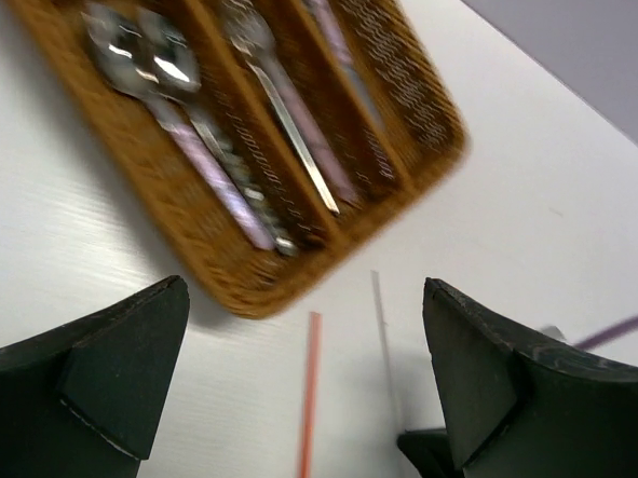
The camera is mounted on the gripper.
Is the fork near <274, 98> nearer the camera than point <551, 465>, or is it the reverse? point <551, 465>
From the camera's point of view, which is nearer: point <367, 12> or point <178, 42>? point <178, 42>
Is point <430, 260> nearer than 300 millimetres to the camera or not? No.
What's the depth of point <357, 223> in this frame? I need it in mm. 339
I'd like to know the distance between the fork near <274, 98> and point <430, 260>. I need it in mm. 228
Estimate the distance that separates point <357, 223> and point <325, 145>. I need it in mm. 92
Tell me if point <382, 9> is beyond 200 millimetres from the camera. Yes.
